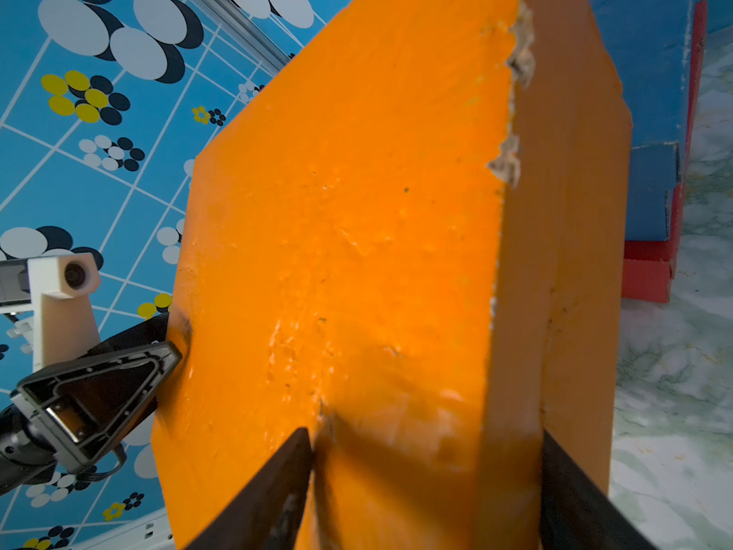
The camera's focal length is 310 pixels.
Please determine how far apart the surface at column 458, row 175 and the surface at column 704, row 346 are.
364 mm
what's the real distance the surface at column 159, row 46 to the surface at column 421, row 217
800 mm
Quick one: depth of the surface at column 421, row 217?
71 mm
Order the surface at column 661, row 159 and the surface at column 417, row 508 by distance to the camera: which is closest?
The surface at column 417, row 508
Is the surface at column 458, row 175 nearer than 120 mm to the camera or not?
Yes
